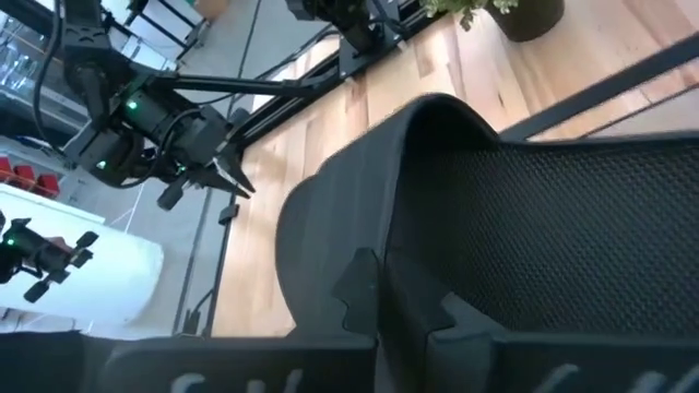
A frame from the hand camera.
closest to lens, the surface at (107, 277) or the surface at (50, 25): The surface at (50, 25)
camera-to-surface at (659, 49) distance: 32.2cm
less depth (the surface at (334, 74) vs the surface at (192, 195)): The surface at (334, 74)
the surface at (160, 176) camera distance: 49.6cm
the surface at (92, 311) z-depth: 281.9cm
